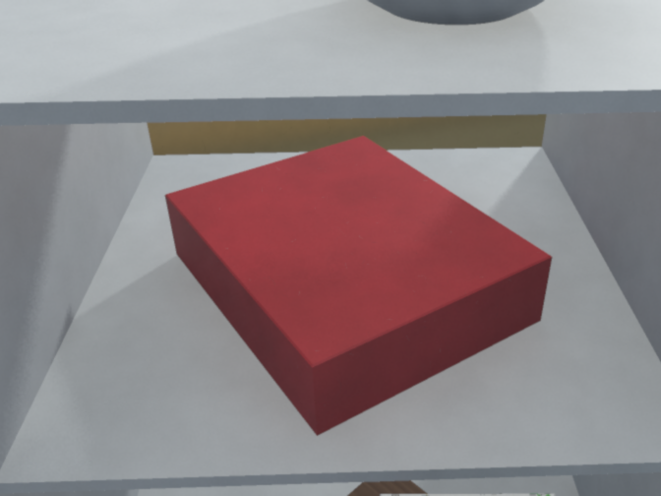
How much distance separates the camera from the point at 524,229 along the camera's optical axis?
0.439m

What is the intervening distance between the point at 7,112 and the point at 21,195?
13.7 centimetres

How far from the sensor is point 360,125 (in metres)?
0.912

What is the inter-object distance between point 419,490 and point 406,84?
0.982ft

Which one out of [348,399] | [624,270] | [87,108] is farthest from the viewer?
[624,270]

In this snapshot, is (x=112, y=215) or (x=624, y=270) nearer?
(x=624, y=270)

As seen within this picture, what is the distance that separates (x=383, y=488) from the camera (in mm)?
426

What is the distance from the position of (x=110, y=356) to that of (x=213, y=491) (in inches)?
6.88

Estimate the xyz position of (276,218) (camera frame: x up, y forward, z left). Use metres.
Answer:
(0.016, 0.378, 0.029)

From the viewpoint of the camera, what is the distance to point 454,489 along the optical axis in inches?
18.73

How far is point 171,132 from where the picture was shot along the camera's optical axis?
840 millimetres

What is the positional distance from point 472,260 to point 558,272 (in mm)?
89

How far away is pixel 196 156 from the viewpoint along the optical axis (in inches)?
21.28

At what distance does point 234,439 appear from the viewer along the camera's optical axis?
0.309 meters

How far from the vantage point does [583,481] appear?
17.96 inches

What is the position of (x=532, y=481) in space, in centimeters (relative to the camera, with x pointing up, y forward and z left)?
(-16.5, 47.8, -14.3)

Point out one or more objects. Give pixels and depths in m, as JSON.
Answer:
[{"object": "box", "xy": [354, 274], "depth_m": 0.333}]

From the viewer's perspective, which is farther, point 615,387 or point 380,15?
point 615,387
